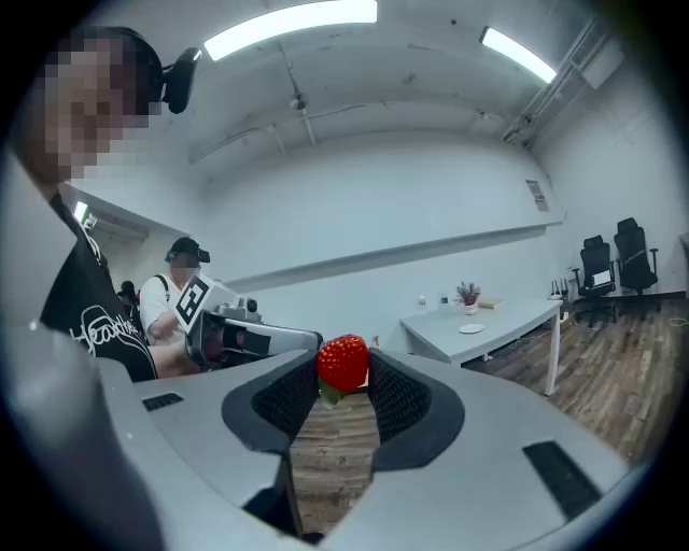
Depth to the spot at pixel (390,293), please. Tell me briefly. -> 5.5 ft or so.
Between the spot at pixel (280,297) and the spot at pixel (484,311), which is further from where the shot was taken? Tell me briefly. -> That's the spot at pixel (280,297).
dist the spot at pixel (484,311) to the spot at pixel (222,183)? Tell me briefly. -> ~11.2 ft
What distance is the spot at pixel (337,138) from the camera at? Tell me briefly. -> The depth is 5.8 ft.
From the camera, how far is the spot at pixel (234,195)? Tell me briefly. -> 5.9 ft, roughly.
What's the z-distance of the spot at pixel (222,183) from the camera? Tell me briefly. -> 6.0 ft or so.
